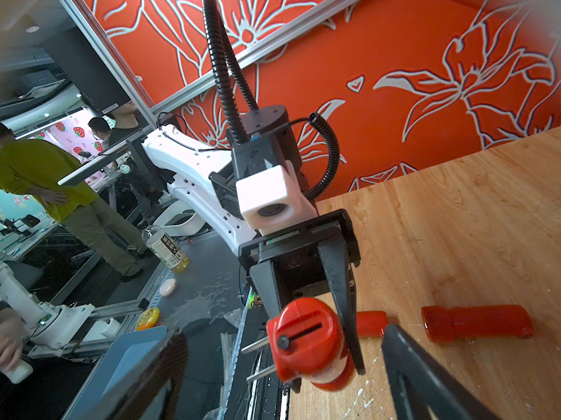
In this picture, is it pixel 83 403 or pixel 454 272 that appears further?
pixel 83 403

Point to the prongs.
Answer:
(257, 345)

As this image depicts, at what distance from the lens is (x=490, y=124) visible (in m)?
0.605

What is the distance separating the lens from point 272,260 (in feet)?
0.625

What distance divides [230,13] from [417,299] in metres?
0.681

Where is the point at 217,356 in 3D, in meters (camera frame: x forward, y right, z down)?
(0.501, -0.131, 0.285)

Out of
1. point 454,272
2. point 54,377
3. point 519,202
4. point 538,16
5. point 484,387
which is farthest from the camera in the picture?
point 54,377

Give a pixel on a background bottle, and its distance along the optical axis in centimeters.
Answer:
(167, 249), 75.7 centimeters

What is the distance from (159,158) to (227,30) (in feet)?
1.159

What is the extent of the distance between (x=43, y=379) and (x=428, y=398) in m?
1.060

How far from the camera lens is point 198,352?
530 mm

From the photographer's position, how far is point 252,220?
0.137 meters

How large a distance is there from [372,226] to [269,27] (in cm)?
50.4

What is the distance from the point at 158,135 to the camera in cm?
39.8

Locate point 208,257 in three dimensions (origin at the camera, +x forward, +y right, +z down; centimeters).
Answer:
(78.4, -23.6, 14.6)

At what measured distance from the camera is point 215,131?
697 millimetres

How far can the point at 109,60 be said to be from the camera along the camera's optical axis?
1.958 ft

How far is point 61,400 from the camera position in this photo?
0.674m

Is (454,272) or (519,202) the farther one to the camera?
(519,202)
